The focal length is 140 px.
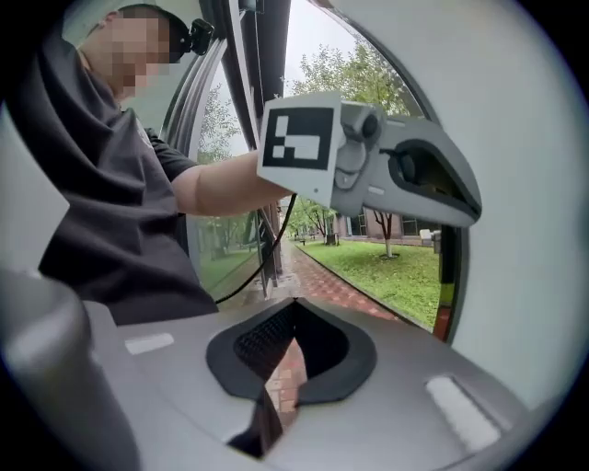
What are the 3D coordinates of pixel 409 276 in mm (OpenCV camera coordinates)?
(2066, 769, 2065)

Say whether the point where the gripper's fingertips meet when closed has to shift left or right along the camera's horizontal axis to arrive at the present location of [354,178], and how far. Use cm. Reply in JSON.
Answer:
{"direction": "right", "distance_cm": 6.3}

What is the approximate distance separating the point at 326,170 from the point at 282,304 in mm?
111

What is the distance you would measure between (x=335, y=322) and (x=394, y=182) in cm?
12.5

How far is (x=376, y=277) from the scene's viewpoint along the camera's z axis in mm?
2396

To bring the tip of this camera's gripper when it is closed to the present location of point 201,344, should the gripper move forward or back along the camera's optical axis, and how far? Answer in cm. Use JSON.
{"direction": "back", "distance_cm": 7.2}

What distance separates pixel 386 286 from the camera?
78.14 inches

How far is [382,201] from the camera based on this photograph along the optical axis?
0.115 meters

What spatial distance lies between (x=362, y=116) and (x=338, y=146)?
41mm

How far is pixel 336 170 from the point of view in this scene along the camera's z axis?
0.396ft

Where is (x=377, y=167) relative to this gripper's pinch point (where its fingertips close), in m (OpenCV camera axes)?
(0.084, -0.116, 0.006)

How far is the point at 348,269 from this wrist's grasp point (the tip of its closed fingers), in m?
3.343

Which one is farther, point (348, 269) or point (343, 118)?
point (348, 269)

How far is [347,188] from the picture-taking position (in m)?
0.123

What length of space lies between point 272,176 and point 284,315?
11.3cm

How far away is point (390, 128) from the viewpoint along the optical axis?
0.334ft

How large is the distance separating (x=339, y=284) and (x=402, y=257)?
2076mm

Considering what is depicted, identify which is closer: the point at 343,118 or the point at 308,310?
the point at 308,310

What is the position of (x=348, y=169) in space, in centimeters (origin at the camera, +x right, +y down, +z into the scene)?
(4.9, -6.1, 11.9)

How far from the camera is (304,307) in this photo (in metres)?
0.074

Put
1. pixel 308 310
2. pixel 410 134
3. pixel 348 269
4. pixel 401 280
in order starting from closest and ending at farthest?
pixel 308 310 → pixel 410 134 → pixel 401 280 → pixel 348 269

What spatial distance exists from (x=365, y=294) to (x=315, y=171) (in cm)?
234.7

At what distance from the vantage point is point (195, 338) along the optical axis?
0.118 ft

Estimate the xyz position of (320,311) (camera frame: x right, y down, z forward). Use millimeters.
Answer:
(13, 40, 67)

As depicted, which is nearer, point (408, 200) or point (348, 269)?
point (408, 200)

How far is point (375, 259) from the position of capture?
11.003ft

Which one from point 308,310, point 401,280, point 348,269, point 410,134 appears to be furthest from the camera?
point 348,269
